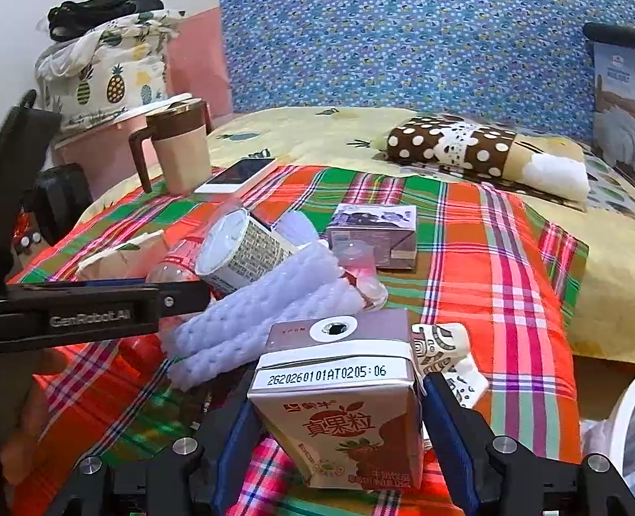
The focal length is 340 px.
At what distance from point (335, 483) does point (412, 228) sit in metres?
0.189

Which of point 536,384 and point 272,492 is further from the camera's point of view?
point 536,384

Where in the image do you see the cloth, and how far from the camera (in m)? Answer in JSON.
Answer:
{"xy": [486, 272], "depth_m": 0.249}

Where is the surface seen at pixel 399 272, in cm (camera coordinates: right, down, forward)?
(6.6, 1.1, 27.0)

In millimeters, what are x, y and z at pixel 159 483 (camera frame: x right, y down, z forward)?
(-37, 49, 58)

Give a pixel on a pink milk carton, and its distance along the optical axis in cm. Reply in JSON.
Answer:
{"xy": [343, 410], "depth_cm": 9.3}

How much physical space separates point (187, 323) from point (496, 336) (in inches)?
7.52

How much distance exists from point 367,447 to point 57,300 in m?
0.125

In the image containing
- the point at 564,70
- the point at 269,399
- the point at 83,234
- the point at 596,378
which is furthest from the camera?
the point at 564,70

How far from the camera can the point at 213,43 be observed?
4.339 ft

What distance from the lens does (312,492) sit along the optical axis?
130 mm

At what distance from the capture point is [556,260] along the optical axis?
0.395 meters

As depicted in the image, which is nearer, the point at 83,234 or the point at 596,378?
the point at 83,234

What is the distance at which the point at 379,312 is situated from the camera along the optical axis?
0.116 m

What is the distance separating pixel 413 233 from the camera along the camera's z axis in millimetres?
251

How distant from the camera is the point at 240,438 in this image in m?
0.082

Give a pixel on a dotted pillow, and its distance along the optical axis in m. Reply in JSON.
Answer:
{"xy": [475, 151], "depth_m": 0.647}

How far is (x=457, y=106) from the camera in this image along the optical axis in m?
1.199

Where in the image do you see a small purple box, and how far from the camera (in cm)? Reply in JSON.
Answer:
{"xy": [376, 234], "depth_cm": 26.0}

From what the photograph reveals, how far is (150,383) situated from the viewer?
0.193m

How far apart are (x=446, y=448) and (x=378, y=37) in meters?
1.448
